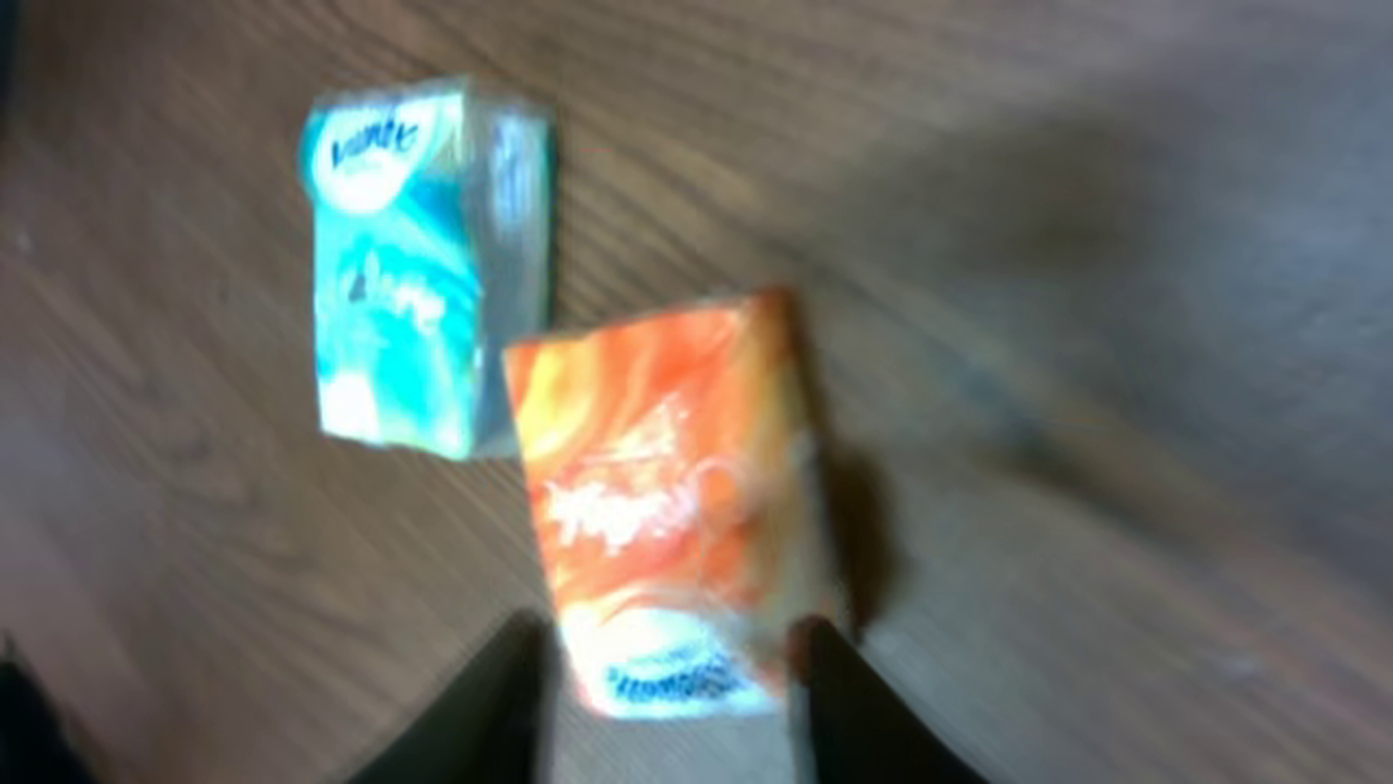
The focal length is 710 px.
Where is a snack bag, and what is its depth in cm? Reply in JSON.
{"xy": [664, 438], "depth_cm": 12.1}
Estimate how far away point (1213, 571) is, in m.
0.109
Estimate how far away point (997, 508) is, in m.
0.123
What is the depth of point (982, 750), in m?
0.129
